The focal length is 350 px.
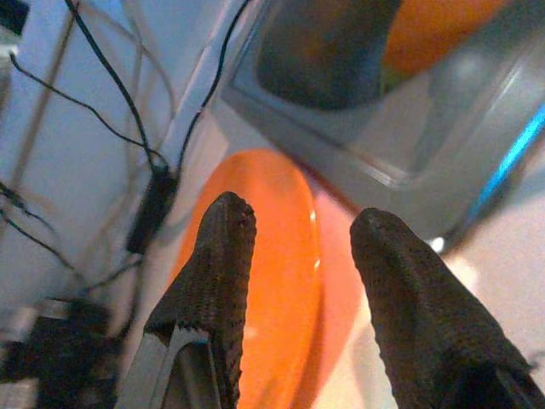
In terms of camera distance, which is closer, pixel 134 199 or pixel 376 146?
pixel 376 146

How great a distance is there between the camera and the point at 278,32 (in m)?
0.416

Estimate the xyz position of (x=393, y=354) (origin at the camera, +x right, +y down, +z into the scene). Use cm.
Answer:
(2.5, 3.2, 7.3)

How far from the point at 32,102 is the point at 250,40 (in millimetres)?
292

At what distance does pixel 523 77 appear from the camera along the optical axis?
117mm

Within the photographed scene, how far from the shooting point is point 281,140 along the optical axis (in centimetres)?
26.7

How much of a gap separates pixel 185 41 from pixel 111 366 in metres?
0.445

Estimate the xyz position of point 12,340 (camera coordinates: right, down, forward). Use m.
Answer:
(-0.391, 0.202, 0.504)

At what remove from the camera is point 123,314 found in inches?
19.55

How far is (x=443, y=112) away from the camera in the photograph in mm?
140

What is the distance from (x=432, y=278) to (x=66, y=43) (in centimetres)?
51.0

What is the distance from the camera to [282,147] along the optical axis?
0.854ft

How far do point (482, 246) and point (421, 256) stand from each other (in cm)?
5.8

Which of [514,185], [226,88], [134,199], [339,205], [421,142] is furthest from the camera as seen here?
[134,199]

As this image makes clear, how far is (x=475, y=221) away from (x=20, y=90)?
51.9cm

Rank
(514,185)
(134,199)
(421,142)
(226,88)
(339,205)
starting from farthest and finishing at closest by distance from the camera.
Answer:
(134,199) > (226,88) > (339,205) > (421,142) > (514,185)

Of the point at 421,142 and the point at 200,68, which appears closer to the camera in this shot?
the point at 421,142

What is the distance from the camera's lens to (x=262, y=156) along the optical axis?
9.58 inches

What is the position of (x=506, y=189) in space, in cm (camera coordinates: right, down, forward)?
(7.7, -0.5, 11.4)

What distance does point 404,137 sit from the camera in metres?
0.154

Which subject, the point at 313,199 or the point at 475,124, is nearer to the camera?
the point at 475,124

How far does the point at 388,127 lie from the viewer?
167 mm

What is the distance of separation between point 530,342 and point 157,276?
0.407 metres
